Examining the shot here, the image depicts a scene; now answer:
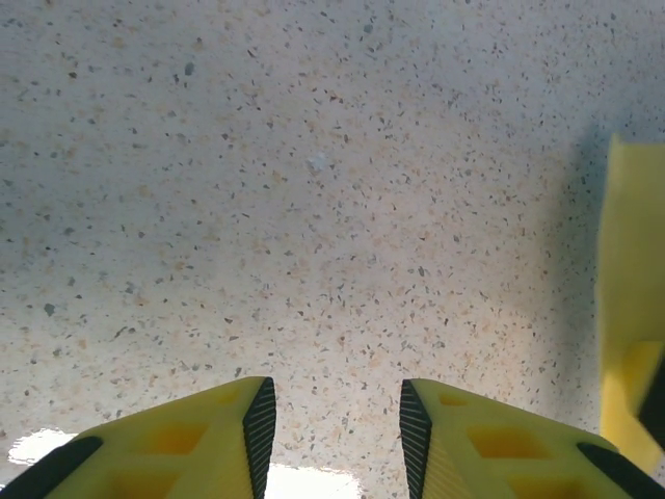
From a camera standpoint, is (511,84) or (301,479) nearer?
(301,479)

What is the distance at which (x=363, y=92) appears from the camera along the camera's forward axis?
189mm

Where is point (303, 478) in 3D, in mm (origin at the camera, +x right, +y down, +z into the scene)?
(-13, 102, 178)

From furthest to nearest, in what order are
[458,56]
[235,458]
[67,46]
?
[458,56] → [67,46] → [235,458]

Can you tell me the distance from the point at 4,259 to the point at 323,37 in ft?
0.507

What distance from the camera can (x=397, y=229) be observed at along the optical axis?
19.5 cm

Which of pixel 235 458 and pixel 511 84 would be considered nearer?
pixel 235 458

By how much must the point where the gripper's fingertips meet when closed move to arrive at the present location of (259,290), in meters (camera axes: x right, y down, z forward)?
(-0.032, -0.017, 0.078)

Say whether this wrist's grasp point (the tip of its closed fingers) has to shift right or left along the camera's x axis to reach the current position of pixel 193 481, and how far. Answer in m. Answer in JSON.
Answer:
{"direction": "left", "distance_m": 0.020}

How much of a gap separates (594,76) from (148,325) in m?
0.281

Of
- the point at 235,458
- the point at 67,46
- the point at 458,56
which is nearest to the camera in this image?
the point at 235,458

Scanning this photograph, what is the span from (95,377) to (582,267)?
0.256 metres

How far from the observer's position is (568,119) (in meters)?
0.235

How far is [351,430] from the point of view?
186mm

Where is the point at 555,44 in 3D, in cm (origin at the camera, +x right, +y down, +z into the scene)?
(12.9, -11.8, 23.1)

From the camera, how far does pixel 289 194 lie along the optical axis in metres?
0.176

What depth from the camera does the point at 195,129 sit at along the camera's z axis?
0.163 meters

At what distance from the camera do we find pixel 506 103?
0.219m

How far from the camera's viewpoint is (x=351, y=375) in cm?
18.6

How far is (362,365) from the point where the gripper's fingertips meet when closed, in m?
0.098

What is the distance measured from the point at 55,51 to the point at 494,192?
20.4 cm

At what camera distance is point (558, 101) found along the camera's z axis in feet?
0.762

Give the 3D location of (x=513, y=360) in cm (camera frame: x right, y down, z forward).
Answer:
(9.9, 6.1, 22.0)

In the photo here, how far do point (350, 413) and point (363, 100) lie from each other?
14.5 centimetres

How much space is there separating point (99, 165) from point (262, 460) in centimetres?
12.4

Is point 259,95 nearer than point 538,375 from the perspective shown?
Yes

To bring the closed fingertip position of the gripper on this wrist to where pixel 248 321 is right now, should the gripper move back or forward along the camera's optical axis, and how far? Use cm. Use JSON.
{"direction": "forward", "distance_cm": 7.7}
